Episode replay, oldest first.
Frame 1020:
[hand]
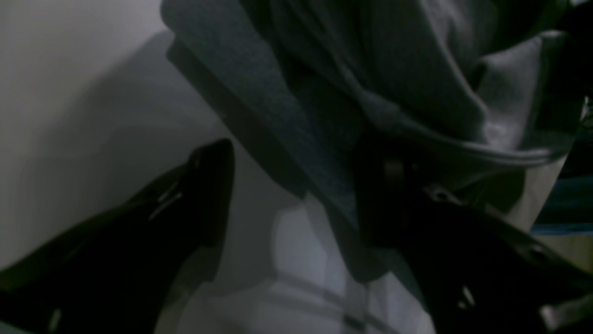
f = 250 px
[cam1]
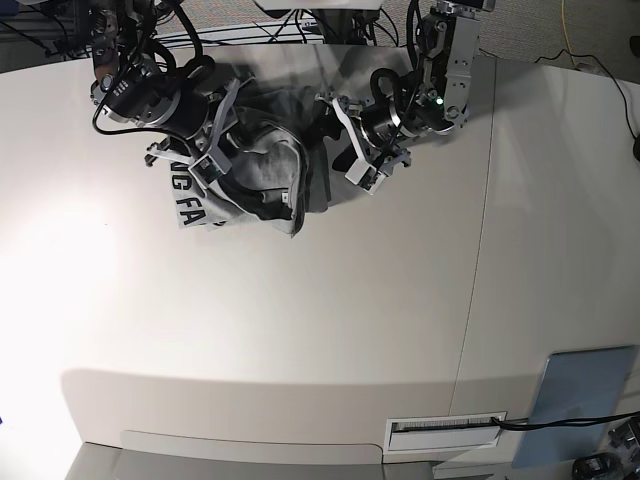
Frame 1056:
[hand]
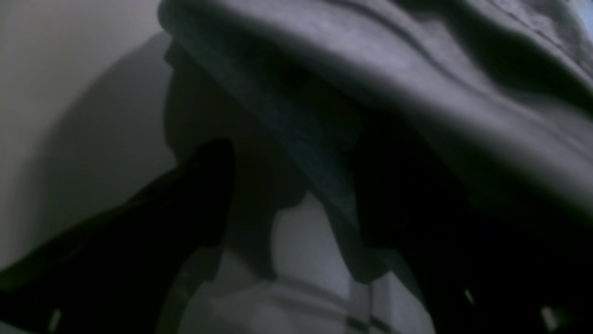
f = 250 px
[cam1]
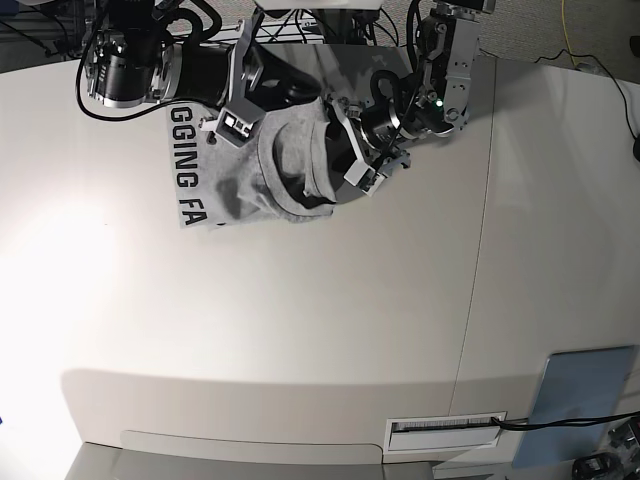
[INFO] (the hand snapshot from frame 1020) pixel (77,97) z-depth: 9.8cm
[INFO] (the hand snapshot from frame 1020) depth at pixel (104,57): 10.4cm
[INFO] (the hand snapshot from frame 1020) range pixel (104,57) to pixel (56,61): 1.6cm
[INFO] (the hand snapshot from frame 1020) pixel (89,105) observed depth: 9.9cm
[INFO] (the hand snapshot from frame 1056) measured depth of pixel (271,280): 10.8cm
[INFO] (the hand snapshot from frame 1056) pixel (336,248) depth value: 11.6cm
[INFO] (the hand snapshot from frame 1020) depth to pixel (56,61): 9.7cm
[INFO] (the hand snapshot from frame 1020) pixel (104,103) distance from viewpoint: 10.1cm
